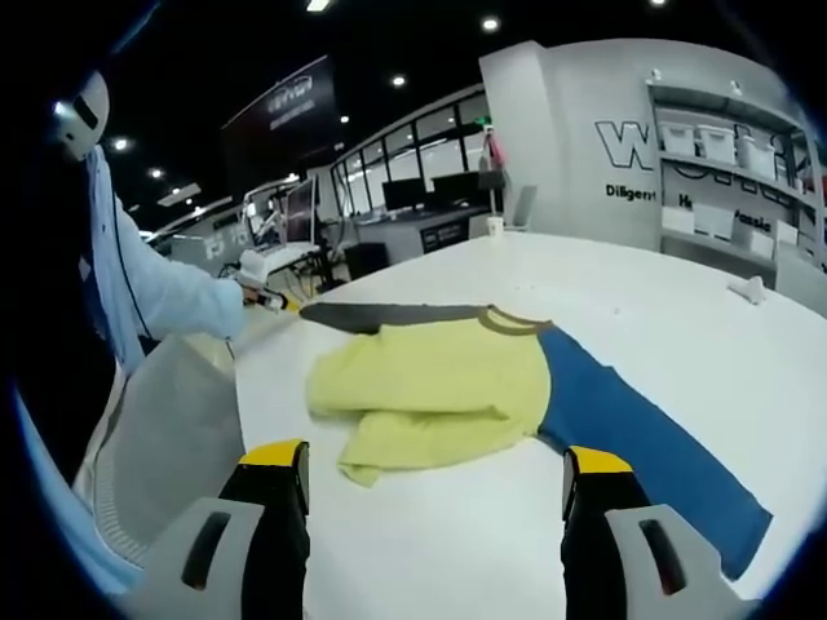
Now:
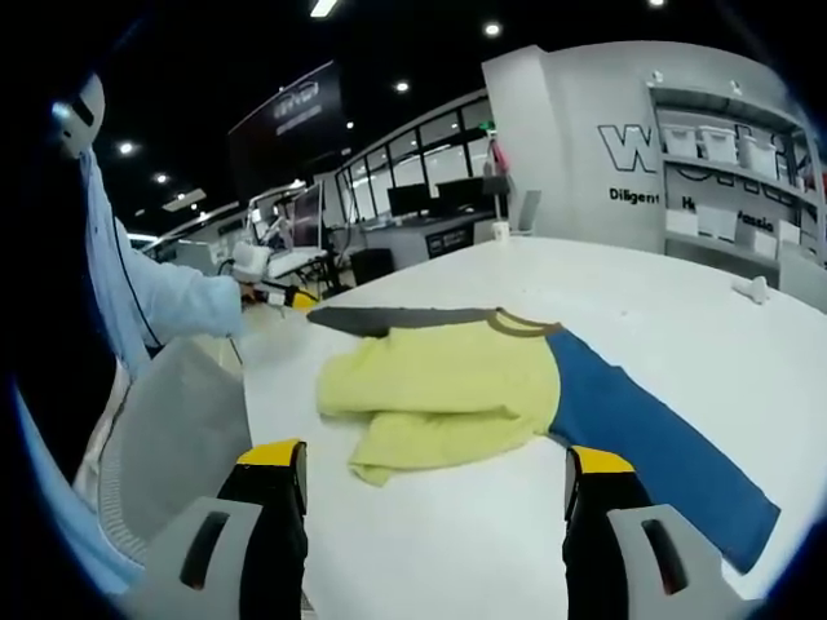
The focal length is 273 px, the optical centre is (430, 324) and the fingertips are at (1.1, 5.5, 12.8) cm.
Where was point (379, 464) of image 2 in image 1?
[368, 463]
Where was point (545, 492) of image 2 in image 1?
[537, 493]
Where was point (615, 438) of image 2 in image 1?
[606, 439]
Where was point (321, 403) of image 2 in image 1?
[311, 401]
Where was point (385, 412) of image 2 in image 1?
[375, 411]
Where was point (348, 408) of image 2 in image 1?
[338, 407]
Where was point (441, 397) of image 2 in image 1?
[432, 396]
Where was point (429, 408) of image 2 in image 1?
[420, 408]
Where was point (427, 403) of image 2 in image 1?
[418, 403]
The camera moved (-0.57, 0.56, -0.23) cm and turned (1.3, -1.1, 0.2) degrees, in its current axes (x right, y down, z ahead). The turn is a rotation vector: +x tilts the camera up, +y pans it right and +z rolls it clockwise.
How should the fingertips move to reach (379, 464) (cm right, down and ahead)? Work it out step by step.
Match in image 1: (368, 463)
Lens distortion: too large to triangulate
Estimated depth ~ 24.0 cm
Right of the camera ~ -5.0 cm
Down from the camera ~ 13.7 cm
From the fingertips = (right, down, depth) - fingertips = (-5.0, 13.7, 24.0) - (1.1, 5.5, 12.8) = (-6.1, 8.2, 11.2) cm
Between the fingers? no
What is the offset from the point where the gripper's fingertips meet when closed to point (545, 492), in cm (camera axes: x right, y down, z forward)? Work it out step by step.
Match in image 1: (537, 493)
Lens distortion: too large to triangulate
Estimated depth ~ 18.6 cm
Right of the camera ~ 9.9 cm
Down from the camera ~ 14.4 cm
From the fingertips = (right, down, depth) - fingertips = (9.9, 14.4, 18.6) - (1.1, 5.5, 12.8) = (8.8, 8.9, 5.8) cm
Between the fingers? no
